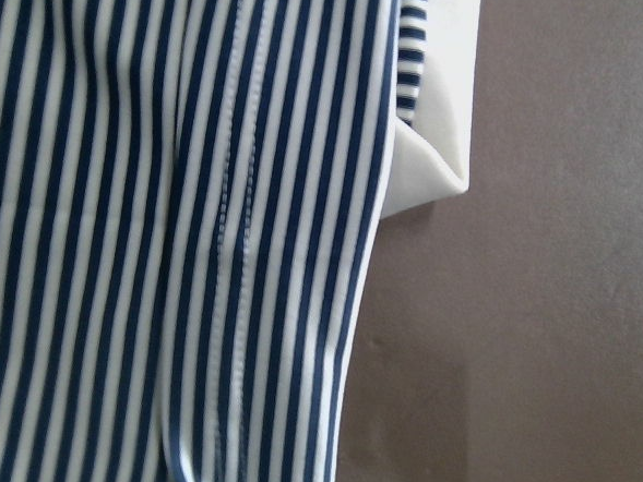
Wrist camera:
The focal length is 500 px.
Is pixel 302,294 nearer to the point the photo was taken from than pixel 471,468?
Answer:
Yes
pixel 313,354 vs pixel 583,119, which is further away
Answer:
Pixel 583,119
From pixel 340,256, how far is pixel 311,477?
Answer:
Approximately 6.2 cm
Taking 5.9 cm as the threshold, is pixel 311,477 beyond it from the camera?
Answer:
Yes
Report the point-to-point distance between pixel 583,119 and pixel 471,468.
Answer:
Approximately 12.6 cm
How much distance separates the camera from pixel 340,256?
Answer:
Approximately 14.0 cm
